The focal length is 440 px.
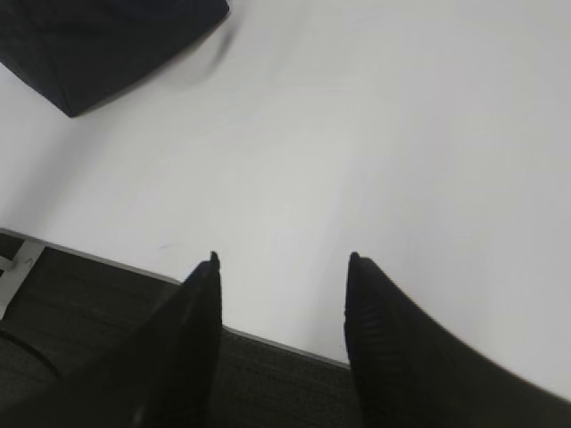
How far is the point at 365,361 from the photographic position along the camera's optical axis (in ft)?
0.33

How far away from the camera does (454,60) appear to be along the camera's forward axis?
49.5 cm

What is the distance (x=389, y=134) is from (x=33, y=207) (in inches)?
13.48

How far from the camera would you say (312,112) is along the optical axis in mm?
457

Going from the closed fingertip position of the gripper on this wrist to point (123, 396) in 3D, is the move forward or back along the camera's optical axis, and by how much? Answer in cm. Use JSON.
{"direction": "back", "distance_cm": 5.8}

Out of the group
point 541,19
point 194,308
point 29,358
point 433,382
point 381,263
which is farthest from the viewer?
point 29,358

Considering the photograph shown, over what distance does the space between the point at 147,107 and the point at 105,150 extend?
2.56 inches

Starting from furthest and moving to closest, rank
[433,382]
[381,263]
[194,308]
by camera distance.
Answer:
[381,263], [194,308], [433,382]

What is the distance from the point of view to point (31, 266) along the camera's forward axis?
1.14m

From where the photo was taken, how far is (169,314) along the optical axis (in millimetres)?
89

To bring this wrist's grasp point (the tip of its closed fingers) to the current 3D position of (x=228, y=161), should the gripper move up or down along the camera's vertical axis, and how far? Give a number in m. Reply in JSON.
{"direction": "up", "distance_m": 0.060}

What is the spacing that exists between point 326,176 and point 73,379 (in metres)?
0.36

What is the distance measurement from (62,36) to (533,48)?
0.49 m

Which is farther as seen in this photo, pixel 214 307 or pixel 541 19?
pixel 541 19

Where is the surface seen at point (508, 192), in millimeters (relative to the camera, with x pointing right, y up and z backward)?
(202, 5, -404)

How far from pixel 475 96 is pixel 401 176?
13.5cm

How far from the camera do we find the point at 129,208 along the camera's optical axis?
398 mm

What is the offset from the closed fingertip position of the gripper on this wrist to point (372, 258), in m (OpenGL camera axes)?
(0.073, -0.026, -0.250)

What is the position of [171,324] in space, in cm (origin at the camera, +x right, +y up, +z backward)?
(-2.2, -2.5, -8.5)

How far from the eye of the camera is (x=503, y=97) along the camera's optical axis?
0.47 m

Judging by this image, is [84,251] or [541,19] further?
[541,19]

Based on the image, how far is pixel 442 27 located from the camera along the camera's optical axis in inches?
20.64

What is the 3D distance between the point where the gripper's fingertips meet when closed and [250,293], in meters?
0.24

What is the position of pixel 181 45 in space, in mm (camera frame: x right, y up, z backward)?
(-118, 169, -490)

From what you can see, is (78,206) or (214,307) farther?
(78,206)

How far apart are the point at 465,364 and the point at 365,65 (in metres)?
0.46

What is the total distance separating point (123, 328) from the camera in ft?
3.50
